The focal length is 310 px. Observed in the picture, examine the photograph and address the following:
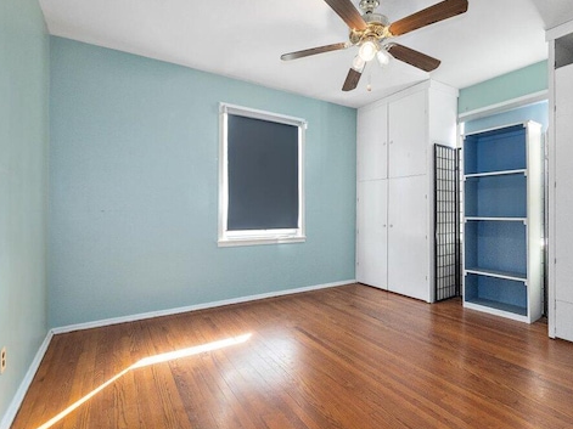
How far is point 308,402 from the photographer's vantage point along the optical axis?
5.89 ft

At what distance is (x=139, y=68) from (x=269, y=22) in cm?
152

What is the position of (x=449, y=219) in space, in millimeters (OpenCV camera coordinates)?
(2119, 61, 3835)

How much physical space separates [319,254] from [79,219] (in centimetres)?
283

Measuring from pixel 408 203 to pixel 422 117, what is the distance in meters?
1.10

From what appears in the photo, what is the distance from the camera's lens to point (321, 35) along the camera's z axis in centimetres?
274

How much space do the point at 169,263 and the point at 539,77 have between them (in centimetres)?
440

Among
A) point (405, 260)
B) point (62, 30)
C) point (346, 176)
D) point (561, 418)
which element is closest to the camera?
point (561, 418)

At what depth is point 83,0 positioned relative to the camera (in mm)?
2427

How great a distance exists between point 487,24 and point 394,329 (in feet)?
9.19

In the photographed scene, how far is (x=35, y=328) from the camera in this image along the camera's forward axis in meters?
2.43

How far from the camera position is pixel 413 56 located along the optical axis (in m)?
2.36

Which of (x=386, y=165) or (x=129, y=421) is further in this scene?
(x=386, y=165)

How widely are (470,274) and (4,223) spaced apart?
4.22 meters

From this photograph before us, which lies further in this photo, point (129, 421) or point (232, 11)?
point (232, 11)

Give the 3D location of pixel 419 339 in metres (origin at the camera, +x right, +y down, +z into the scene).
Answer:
(1.16, 1.08, 2.60)

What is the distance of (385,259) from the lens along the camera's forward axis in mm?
4248

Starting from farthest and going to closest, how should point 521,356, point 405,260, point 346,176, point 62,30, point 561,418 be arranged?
1. point 346,176
2. point 405,260
3. point 62,30
4. point 521,356
5. point 561,418

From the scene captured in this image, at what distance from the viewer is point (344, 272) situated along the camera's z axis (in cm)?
464

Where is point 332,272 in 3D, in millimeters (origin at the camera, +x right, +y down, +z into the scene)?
(707, 861, 4525)

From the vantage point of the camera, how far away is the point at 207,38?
2887 millimetres

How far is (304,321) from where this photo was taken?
3119 mm

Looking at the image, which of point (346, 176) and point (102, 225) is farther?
point (346, 176)
